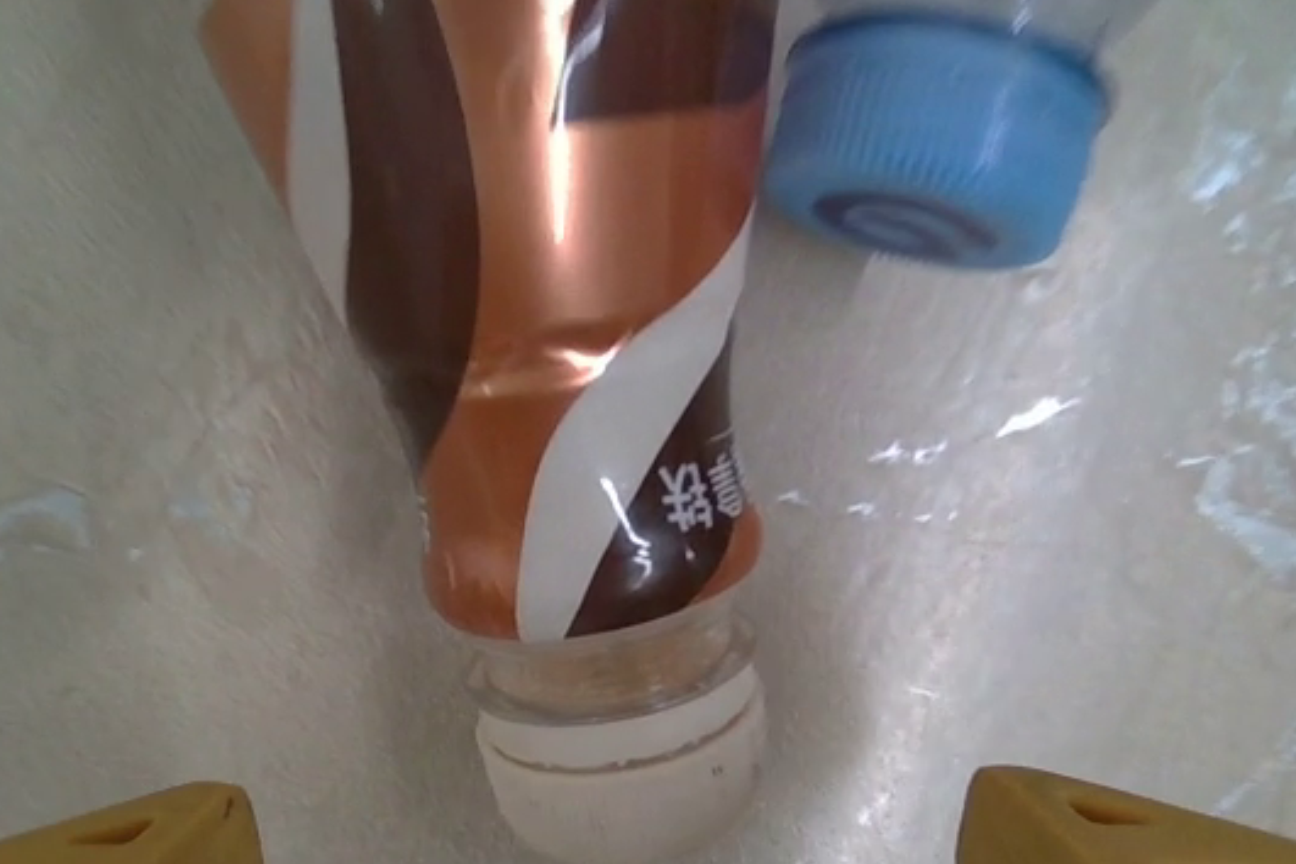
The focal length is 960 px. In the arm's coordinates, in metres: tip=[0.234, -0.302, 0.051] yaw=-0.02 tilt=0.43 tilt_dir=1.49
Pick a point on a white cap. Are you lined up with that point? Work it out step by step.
White cap: at (618, 767)
Spot straight below the gripper: (600, 806)
Offset right in the picture ≈ 0.002 m
Offset up in the picture ≈ 0.005 m
Picture right, in the arm's axes = (cos(yaw), sin(yaw)) = (cos(-0.02), sin(-0.02)) = (1.000, -0.020)
Picture up, in the arm's axes = (-sin(yaw), cos(yaw)) = (0.020, 1.000)
Move = offset right × picture right + offset up × picture up = 0.002 × (1.000, -0.020) + 0.005 × (0.020, 1.000) = (0.002, 0.005) m
Target = tip + move = (0.234, -0.302) + (0.002, 0.005) = (0.236, -0.297) m
Distance to move = √(0.002² + 0.005²) = 0.005 m
Lined up (within 0.02 m)? 0.005 < 0.02, so yes
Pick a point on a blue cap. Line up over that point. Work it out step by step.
Blue cap: at (936, 133)
Spot straight below the gripper: (600, 806)
Offset right in the picture ≈ 0.032 m
Offset up in the picture ≈ 0.067 m
Picture right, in the arm's axes = (cos(yaw), sin(yaw)) = (cos(-0.02), sin(-0.02)) = (1.000, -0.020)
Picture up, in the arm's axes = (-sin(yaw), cos(yaw)) = (0.020, 1.000)
Move = offset right × picture right + offset up × picture up = 0.032 × (1.000, -0.020) + 0.067 × (0.020, 1.000) = (0.033, 0.066) m
Target = tip + move = (0.234, -0.302) + (0.033, 0.066) = (0.267, -0.236) m
Distance to move = √(0.033² + 0.066²) = 0.074 m
Already lined up (within 0.02 m)? 0.074 ≥ 0.02, so no
